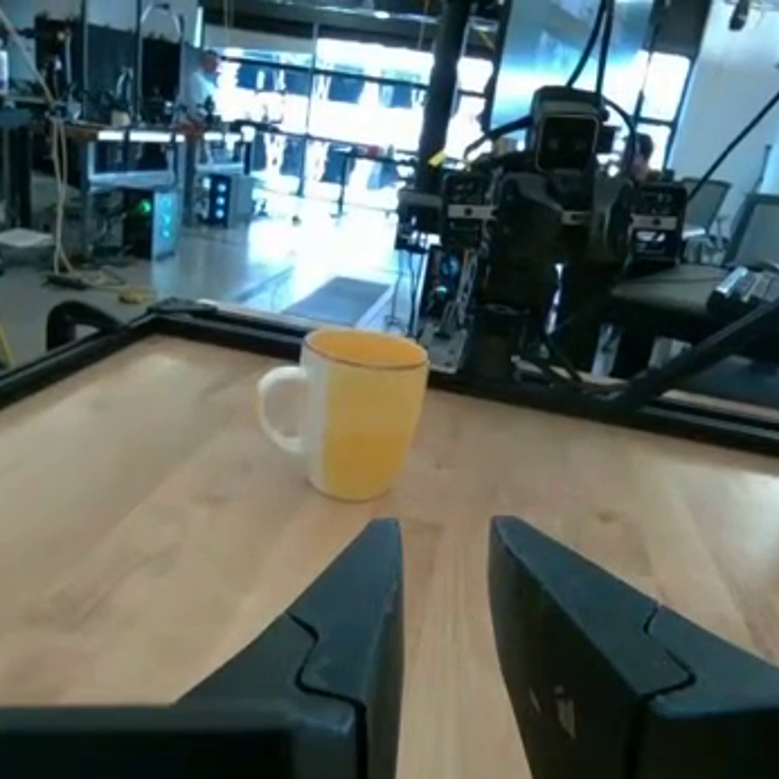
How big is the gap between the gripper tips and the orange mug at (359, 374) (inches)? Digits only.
13.9

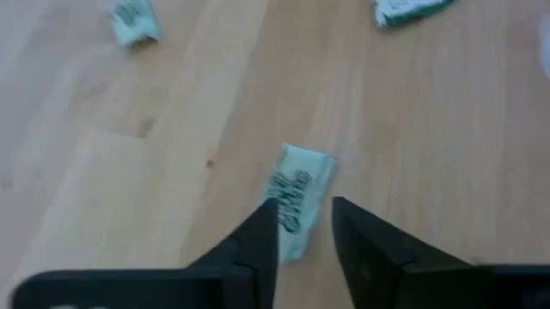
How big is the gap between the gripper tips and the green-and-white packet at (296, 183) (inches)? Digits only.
1.3

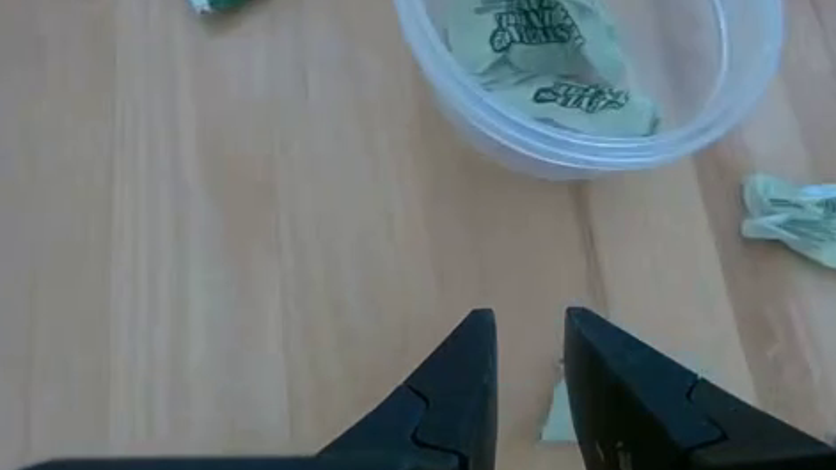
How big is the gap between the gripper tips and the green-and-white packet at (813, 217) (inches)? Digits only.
5.2

